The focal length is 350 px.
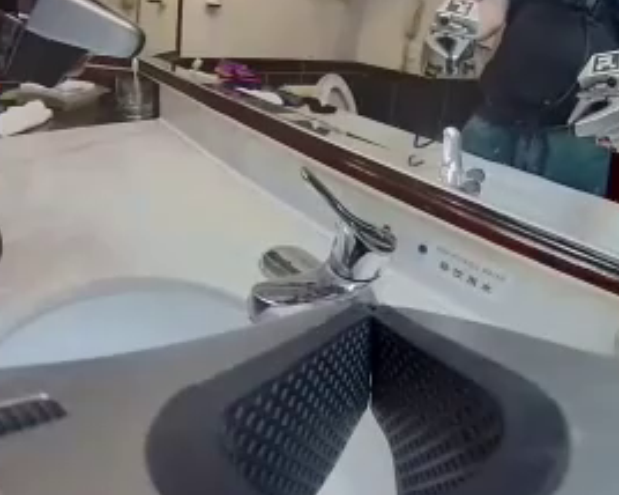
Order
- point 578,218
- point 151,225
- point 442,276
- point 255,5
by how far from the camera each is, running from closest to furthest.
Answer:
point 442,276 → point 151,225 → point 578,218 → point 255,5

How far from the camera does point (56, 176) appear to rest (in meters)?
0.564

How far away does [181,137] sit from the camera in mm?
789

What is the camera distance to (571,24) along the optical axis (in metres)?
0.534

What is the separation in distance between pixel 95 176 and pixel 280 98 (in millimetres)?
768

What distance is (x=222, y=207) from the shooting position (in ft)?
1.831

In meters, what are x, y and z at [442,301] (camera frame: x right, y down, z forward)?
(0.148, 0.068, 0.396)

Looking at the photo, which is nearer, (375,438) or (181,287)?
(375,438)

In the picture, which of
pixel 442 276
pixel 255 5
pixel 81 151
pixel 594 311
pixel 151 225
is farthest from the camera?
pixel 255 5

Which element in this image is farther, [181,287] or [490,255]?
[181,287]

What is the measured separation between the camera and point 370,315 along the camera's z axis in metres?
0.108

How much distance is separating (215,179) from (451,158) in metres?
0.409

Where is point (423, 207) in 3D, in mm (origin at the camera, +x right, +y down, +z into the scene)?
(123, -40, 366)

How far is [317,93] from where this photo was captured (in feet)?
5.302

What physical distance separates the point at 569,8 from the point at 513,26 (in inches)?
5.84

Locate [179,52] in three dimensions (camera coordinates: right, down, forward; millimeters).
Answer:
(-586, -776, 1303)

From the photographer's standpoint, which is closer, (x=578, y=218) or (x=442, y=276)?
(x=442, y=276)

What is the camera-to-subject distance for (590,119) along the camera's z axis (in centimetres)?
41.0

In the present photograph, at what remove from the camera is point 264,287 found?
277mm

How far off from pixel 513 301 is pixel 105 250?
1.556ft

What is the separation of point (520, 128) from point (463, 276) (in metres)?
0.609

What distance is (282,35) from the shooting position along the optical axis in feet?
5.071

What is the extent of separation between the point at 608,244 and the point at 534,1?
58.7 cm
